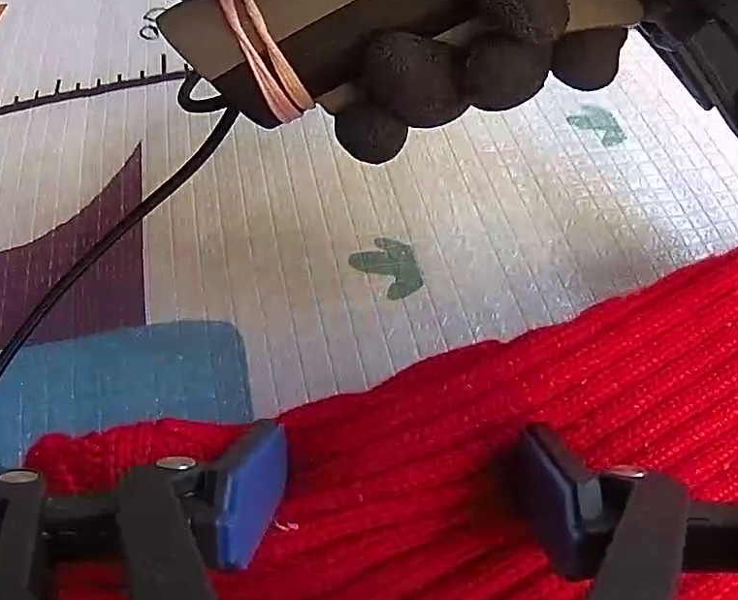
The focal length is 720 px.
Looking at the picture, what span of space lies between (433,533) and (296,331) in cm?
8.7

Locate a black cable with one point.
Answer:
(65, 281)

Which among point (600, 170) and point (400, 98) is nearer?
point (400, 98)

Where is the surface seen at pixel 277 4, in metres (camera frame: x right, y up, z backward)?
(-0.019, 0.061, -0.140)

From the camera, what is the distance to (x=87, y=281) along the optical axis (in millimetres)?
229

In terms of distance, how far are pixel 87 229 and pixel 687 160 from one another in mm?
232

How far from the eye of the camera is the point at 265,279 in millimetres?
231

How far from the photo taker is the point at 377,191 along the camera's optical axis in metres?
0.26

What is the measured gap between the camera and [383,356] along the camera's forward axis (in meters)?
0.21

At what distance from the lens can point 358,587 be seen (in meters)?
0.15

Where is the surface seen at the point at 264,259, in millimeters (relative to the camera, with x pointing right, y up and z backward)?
(-34, 13, -236)

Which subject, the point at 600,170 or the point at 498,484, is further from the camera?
the point at 600,170

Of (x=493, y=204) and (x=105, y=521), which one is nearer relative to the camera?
(x=105, y=521)

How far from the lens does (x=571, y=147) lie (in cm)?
27.1

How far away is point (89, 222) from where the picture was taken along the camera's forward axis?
0.24 metres

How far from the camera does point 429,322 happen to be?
0.22 m

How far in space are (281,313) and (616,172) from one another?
13.9 centimetres

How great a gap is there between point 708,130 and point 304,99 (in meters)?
0.21
